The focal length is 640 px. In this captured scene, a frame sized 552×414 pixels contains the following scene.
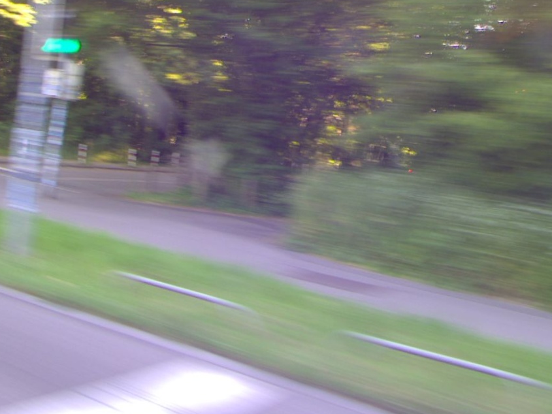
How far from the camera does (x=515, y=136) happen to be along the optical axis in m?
8.77

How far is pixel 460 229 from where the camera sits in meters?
9.15

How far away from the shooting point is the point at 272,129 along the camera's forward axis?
16437 mm

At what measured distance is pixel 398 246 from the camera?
30.8ft

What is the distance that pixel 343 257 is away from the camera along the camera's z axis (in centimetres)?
1004

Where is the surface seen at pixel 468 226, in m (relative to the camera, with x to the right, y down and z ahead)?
(2.78, 0.26, 9.31)

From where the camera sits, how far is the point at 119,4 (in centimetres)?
1526

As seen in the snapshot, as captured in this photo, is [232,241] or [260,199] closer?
[232,241]

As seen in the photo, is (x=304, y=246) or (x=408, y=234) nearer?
(x=408, y=234)

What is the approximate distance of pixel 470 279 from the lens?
904 cm

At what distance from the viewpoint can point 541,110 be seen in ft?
27.0

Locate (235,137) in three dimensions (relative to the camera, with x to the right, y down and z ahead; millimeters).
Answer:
(-1073, -1784, 17131)

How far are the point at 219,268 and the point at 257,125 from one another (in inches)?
347

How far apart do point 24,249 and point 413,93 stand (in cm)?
617

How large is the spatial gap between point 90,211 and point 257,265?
21.2ft

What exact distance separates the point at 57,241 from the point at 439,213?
5.24 meters

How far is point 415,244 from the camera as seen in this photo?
945 centimetres

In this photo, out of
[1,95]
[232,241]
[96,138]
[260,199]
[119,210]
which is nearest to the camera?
[232,241]

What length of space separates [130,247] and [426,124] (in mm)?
4740

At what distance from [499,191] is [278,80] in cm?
830

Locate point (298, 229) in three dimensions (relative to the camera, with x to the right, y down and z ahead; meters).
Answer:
(0.40, 0.38, 11.51)

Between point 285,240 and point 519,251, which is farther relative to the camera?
point 285,240

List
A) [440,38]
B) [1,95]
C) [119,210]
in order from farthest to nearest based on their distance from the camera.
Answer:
[1,95] > [119,210] > [440,38]
